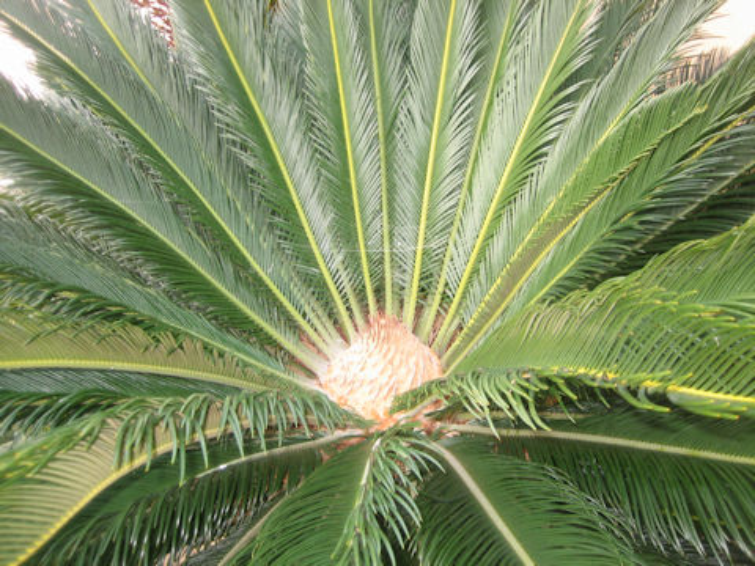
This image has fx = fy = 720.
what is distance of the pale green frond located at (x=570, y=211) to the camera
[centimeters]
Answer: ~167.8cm
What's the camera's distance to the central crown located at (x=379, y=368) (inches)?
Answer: ~73.5in
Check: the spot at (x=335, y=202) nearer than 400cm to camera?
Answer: yep
